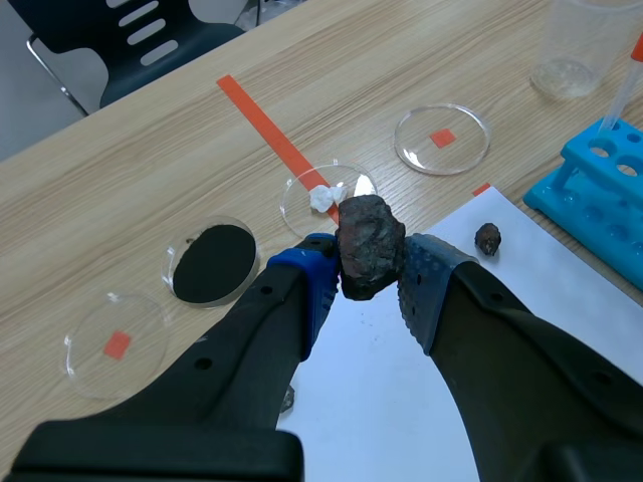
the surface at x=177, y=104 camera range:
45.6 cm
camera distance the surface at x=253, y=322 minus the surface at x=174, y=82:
-38.7 cm
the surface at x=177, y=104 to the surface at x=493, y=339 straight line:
45.9 cm
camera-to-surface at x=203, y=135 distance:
42.6 cm
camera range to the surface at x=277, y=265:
11.8 cm
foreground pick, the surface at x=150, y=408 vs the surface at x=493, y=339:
the surface at x=150, y=408
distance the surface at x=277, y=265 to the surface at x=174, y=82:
44.7 cm
